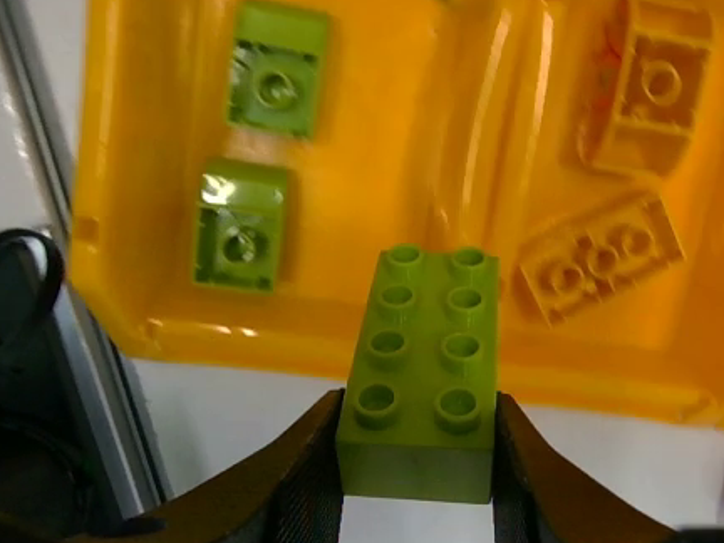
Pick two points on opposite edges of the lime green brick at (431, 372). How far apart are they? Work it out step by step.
True span ≈ 3.0 cm
Opposite edges: (352, 369), (494, 376)
Span in pixels = √((494 - 352)² + (376 - 369)²) = 142 px
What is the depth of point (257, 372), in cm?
28.5
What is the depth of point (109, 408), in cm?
28.0
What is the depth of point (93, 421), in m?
0.28
